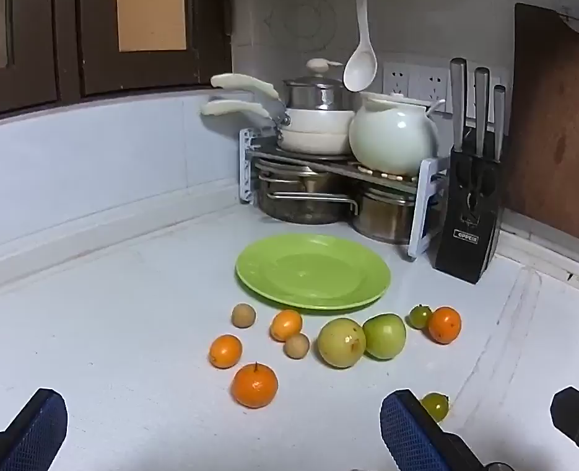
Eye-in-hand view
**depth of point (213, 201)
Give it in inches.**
31.0 inches

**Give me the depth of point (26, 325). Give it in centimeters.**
39.4 centimeters

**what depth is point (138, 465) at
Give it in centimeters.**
24.5 centimeters

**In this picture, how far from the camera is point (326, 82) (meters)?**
0.699 meters

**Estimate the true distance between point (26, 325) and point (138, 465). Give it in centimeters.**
27.4 centimeters

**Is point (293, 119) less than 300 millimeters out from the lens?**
nope

